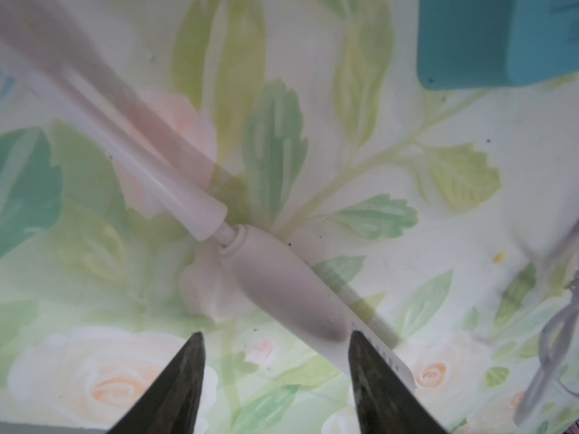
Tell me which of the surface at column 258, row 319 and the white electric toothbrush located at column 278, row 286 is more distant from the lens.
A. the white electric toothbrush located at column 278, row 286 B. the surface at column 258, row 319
B
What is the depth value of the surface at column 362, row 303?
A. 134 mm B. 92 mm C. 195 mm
A
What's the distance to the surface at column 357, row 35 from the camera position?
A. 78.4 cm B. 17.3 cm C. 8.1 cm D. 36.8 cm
C
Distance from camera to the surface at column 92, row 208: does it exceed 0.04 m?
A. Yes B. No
A
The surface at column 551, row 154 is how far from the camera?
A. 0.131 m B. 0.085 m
A
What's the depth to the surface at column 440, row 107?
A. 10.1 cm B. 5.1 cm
A
